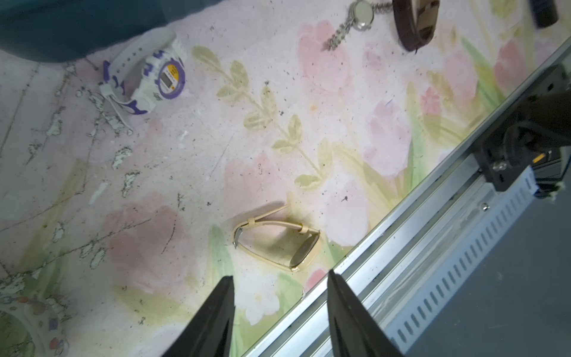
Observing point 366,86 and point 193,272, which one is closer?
point 193,272

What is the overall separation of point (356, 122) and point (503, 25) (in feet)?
0.840

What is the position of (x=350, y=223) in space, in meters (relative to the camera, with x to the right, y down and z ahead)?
(0.071, 0.048, 0.207)

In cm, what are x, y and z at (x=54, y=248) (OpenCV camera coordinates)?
(-16.4, 5.0, 14.4)

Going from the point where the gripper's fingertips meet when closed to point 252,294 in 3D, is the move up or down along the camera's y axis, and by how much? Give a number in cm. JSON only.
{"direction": "down", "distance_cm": 5.2}

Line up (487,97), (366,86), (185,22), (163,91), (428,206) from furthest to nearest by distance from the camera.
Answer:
(487,97)
(428,206)
(366,86)
(185,22)
(163,91)

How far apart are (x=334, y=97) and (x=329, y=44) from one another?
0.049m

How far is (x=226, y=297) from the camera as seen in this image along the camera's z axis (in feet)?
0.266

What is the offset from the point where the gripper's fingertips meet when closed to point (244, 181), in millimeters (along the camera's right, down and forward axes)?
(-33, -44, 83)

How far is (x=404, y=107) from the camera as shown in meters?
0.223

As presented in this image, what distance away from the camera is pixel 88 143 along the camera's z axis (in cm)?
14.9

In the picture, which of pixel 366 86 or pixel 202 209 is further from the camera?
pixel 366 86

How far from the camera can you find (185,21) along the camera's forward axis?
165 millimetres

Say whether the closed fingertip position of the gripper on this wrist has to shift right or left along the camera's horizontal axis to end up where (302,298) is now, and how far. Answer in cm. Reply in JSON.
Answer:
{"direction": "right", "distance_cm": 2.0}

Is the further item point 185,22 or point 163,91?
point 185,22

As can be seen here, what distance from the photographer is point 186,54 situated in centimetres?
16.4

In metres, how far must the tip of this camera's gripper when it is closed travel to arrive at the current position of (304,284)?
0.114

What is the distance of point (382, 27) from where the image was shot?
8.46 inches

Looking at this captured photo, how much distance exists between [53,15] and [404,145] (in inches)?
11.35

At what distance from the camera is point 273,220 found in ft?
0.608

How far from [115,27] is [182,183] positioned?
0.109 meters

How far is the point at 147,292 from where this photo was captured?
160 millimetres

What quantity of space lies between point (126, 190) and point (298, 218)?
0.472ft

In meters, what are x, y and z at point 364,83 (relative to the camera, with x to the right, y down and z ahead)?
(0.088, -0.089, 0.210)

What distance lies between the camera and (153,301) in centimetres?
16.1

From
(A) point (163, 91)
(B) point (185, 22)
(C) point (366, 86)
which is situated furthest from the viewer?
(C) point (366, 86)

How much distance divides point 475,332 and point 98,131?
0.442 metres
